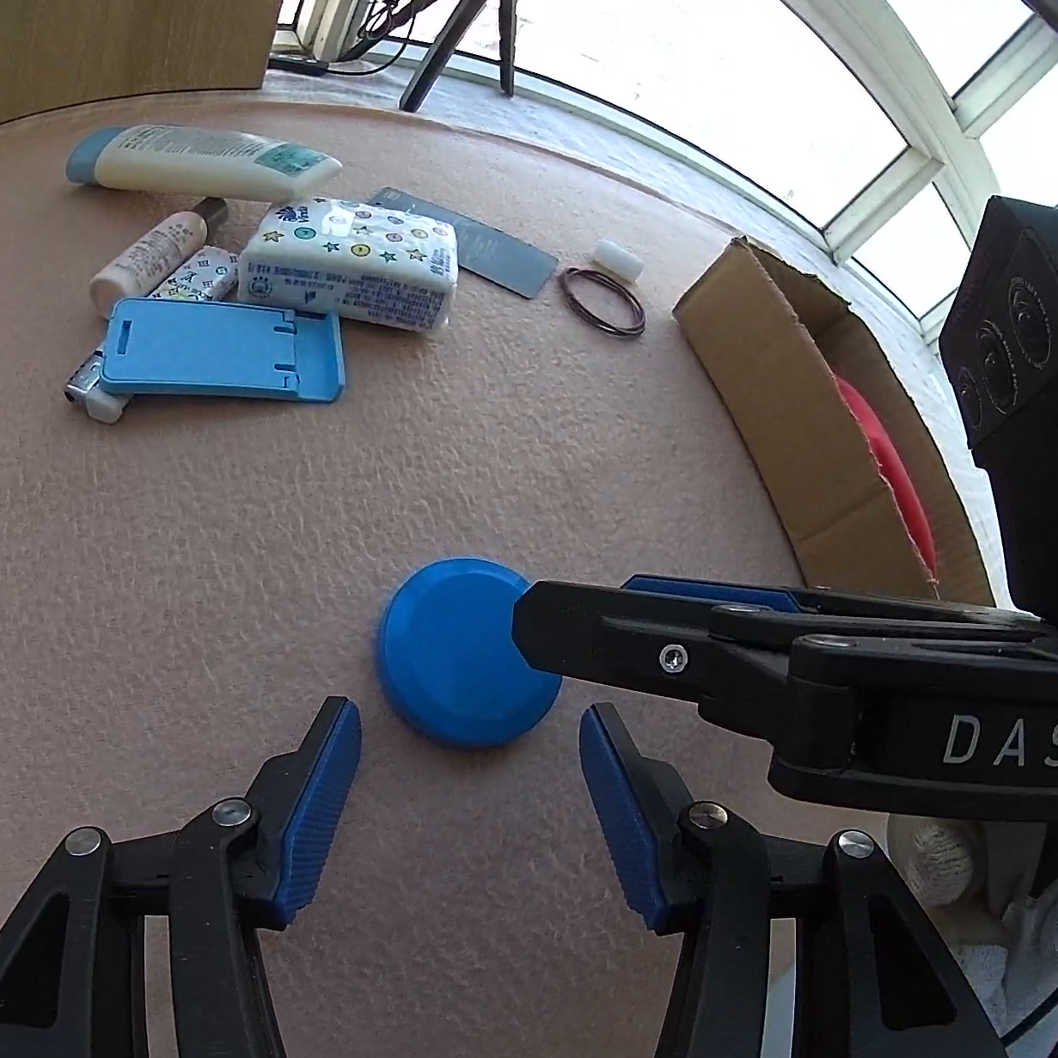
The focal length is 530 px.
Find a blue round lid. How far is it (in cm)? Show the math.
Location: (463, 651)
Edge pixels: (432, 563), (491, 747)
Size in pixels = √((491 - 432)² + (747 - 563)²) = 193 px
Physical size ≈ 4.9 cm
Distance from the camera = focal length × physical size / size in pixels = 530 × 4.9 / 193 = 13.5 cm
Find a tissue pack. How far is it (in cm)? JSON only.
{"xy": [351, 263], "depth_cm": 14.8}
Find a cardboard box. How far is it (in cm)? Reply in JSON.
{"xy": [785, 396], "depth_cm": 20.6}
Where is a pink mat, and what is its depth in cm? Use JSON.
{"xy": [38, 585], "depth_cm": 10.5}
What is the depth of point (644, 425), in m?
0.211
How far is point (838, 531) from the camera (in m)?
0.194
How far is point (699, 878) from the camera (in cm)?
6.3
